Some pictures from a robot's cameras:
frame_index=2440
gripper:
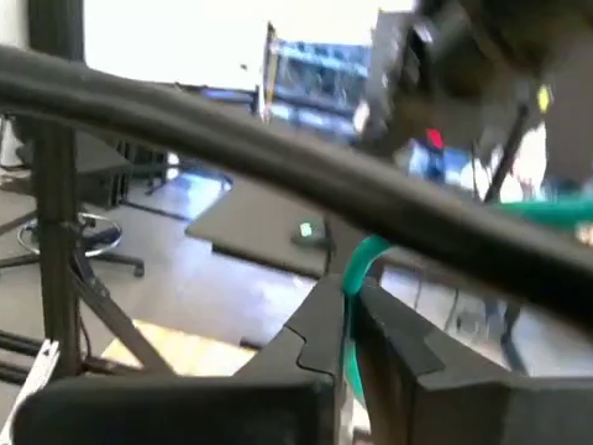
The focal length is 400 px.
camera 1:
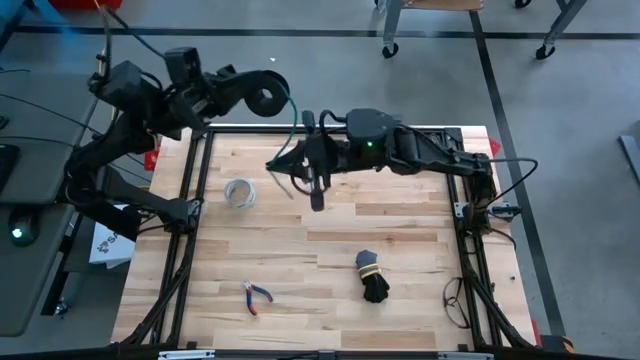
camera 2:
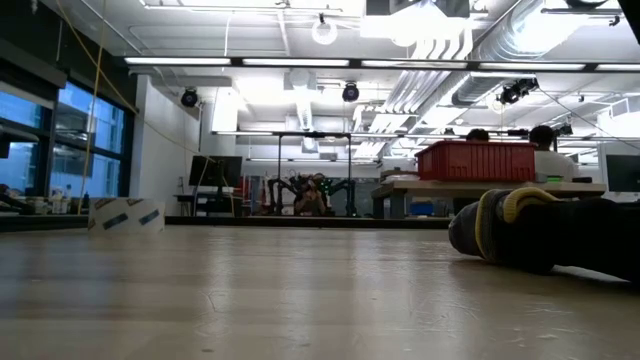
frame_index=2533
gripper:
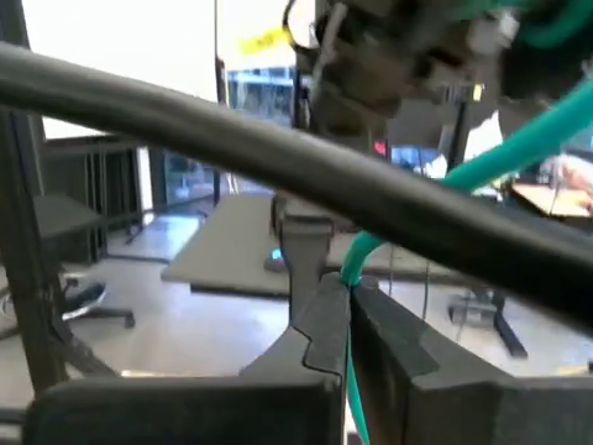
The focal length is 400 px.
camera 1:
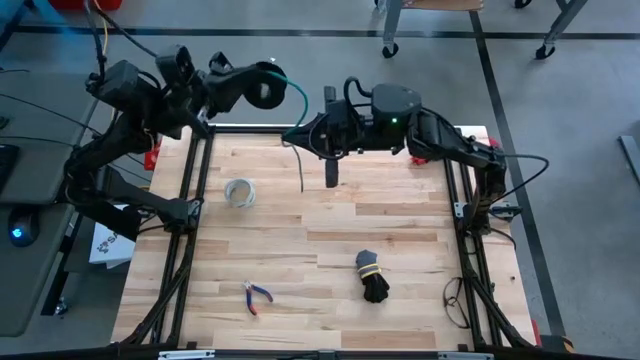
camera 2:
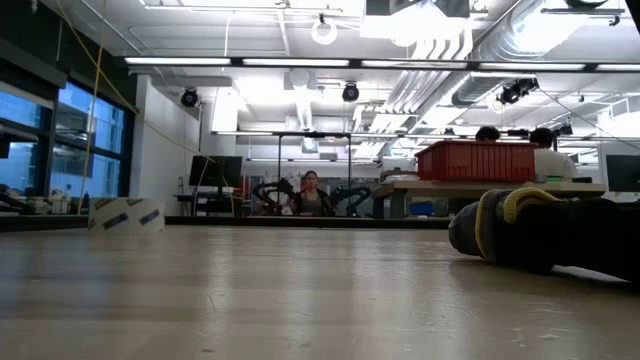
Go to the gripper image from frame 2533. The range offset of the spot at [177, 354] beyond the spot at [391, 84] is 1.79 metres.
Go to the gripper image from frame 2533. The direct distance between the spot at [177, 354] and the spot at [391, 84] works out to 2.03 metres.
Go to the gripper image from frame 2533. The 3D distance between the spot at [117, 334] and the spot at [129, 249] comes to 1.07 metres.
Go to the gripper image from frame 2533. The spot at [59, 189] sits 2.50 metres from the camera.
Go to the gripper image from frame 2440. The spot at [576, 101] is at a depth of 2.80 metres.
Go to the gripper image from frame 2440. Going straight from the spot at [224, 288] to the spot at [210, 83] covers 1.54 metres.
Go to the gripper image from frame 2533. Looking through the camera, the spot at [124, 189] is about 2.95 metres away.
